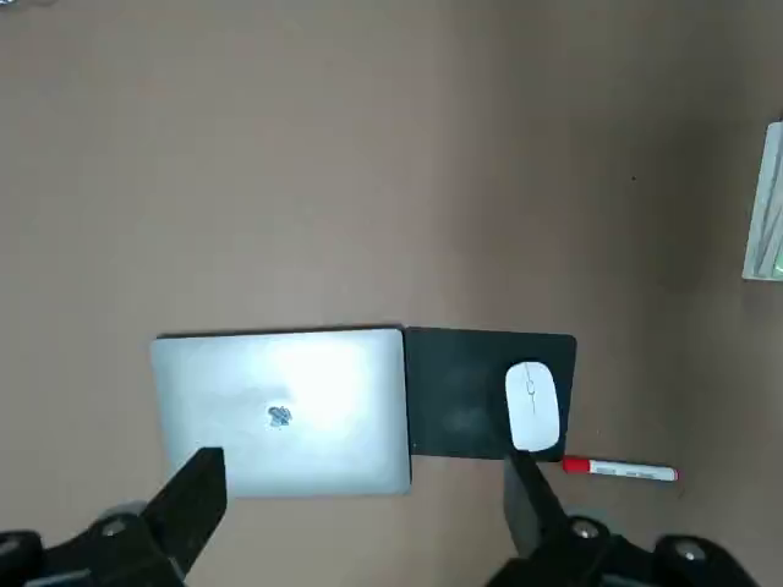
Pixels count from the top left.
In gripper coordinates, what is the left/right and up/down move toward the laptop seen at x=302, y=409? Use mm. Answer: In the gripper's frame, pointing the fingers straight at the laptop seen at x=302, y=409 calls for a shift of 109 millimetres left and 134 millimetres down.
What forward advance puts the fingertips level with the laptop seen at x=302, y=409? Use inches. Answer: Roughly 15.9 inches.
